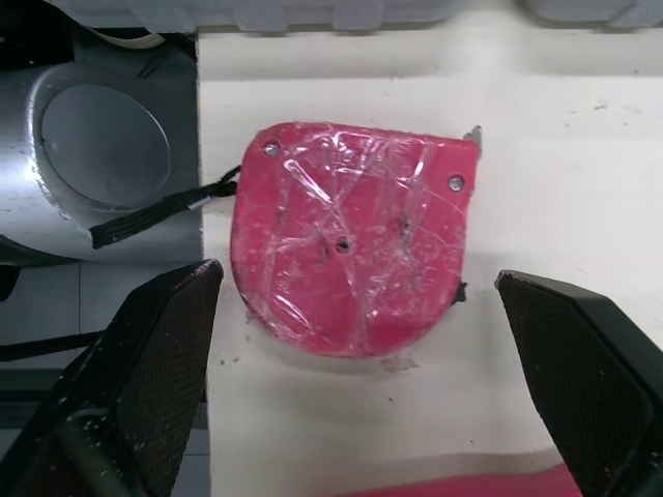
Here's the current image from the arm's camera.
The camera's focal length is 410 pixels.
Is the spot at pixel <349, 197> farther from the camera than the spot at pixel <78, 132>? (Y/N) N
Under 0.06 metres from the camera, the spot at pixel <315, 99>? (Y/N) N
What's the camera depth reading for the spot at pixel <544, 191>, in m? I'd say 0.113 metres.
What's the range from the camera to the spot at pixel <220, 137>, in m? 0.113 metres, roughly.
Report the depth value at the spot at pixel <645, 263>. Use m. I'd estimate 0.114 metres.
